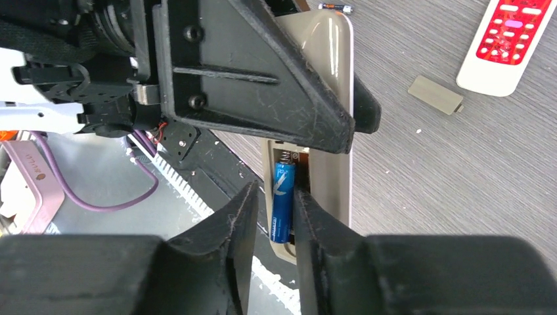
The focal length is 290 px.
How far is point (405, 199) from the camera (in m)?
0.355
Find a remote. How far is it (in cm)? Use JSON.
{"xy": [515, 20], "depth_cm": 28.0}
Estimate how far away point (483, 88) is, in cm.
29.9
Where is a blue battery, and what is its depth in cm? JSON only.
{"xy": [285, 170], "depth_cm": 14.0}
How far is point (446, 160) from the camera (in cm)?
33.2
